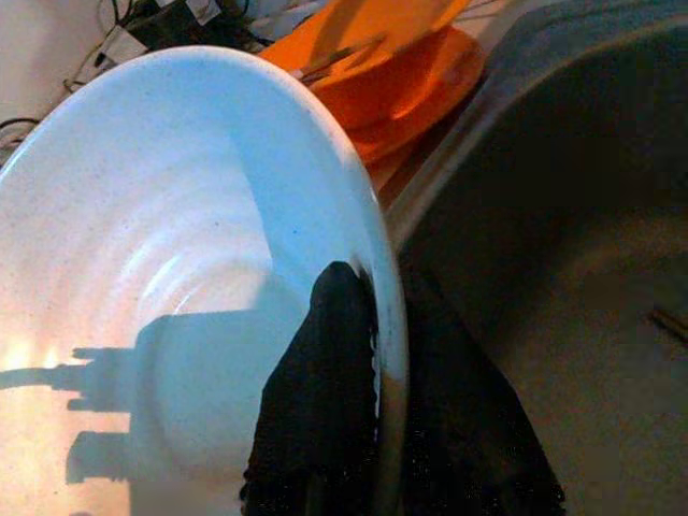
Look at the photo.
lens-to-spot at pixel (352,331) distance (mm) = 70
dist the spot at pixel (352,331) to the spot at pixel (1,500) (mm) = 133
the spot at pixel (120,100) camera distance (mm) = 126
